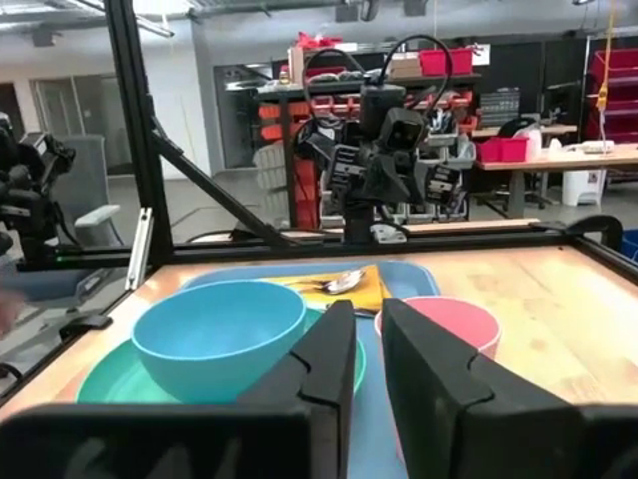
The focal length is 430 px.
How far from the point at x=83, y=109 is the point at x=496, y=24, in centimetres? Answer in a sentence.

That's roughly 501 cm.

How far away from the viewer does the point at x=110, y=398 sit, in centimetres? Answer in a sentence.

That's 39 cm.

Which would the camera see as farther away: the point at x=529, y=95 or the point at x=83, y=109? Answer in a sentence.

The point at x=83, y=109 is further away.

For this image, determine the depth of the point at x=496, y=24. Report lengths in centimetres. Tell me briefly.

481 cm or so.

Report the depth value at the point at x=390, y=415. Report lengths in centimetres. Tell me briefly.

Approximately 35 cm.

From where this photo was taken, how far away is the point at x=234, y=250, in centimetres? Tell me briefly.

Estimated at 77 cm.

